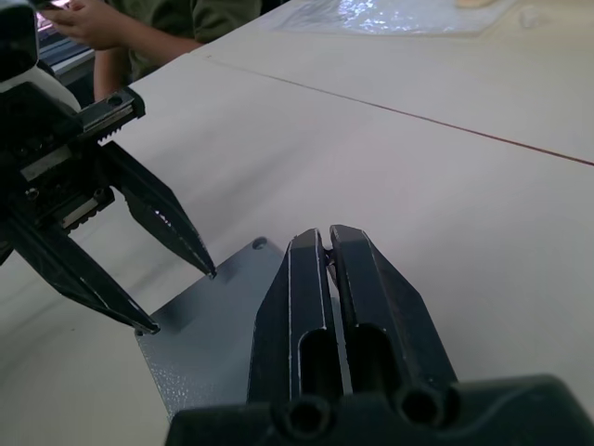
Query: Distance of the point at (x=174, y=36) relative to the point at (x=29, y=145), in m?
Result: ~0.745 metres
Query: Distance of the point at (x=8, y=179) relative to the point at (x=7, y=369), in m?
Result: ~0.135 metres
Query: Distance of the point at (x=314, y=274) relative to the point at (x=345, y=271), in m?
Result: ~0.007 metres
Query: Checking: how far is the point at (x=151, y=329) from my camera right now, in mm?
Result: I'd estimate 133 millimetres.
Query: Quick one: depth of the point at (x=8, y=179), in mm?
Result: Roughly 134 millimetres.
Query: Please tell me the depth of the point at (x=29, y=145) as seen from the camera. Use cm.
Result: That's 13.4 centimetres.
